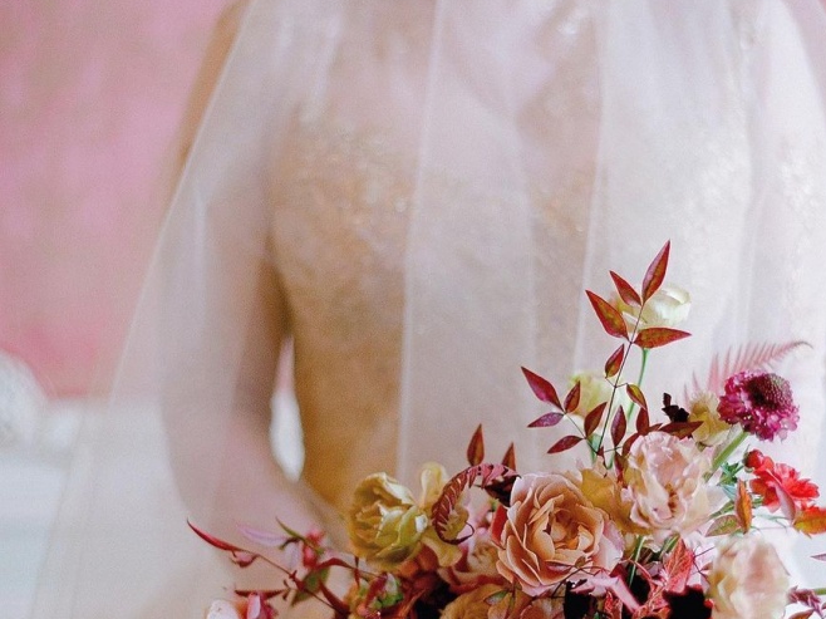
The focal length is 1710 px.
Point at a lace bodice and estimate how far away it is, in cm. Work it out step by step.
Location: (563, 111)
Edge pixels: (274, 239), (825, 170)
Size in pixels = √((825 − 274)² + (239 − 170)²) = 555 px
Real size ≈ 37.9 cm
Distance = focal length × real size ÷ size in pixels = 1710 × 37.9 ÷ 555 = 116.8 cm
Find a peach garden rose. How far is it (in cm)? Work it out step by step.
Location: (554, 534)
Edge pixels: (500, 529), (624, 544)
Size in pixels = √((624 − 500)² + (544 − 529)²) = 125 px
Real size ≈ 6.1 cm
Distance = focal length × real size ÷ size in pixels = 1710 × 6.1 ÷ 125 = 83.4 cm
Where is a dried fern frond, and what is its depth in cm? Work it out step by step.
Location: (743, 363)
Edge pixels: (687, 388), (806, 342)
Size in pixels = √((806 − 687)² + (388 − 342)²) = 128 px
Real size ≈ 7.2 cm
Distance = focal length × real size ÷ size in pixels = 1710 × 7.2 ÷ 128 = 96.2 cm
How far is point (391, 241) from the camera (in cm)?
116.0
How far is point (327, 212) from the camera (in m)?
1.170
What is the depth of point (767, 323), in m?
1.102
